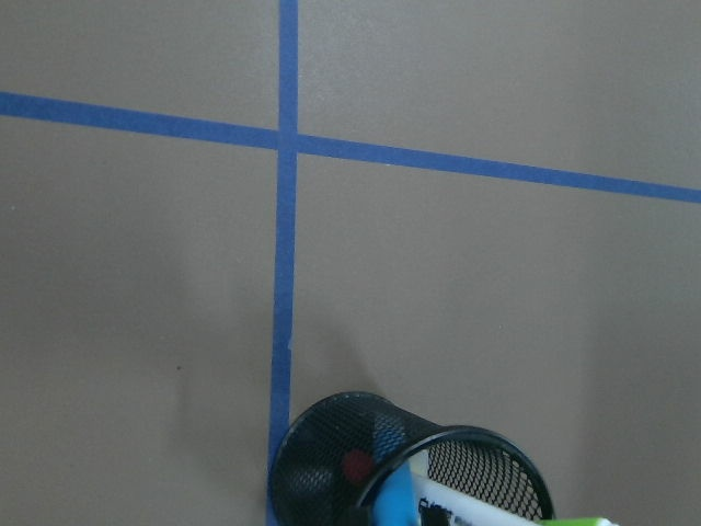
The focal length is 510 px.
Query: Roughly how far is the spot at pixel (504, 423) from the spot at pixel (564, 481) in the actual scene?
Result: 2.4 inches
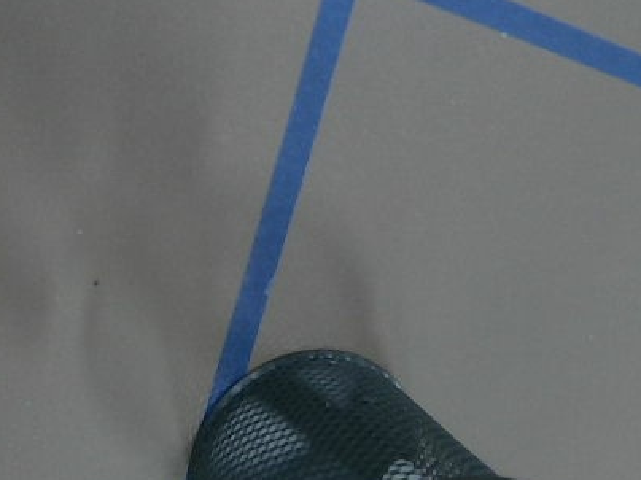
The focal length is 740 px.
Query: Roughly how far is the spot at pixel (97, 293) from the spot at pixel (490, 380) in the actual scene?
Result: 5.7 inches
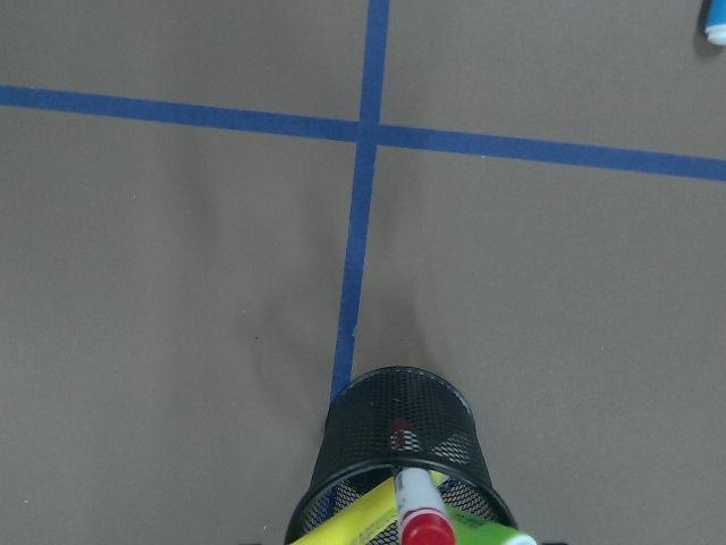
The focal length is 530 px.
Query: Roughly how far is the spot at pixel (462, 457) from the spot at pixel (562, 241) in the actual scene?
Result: 4.7 inches
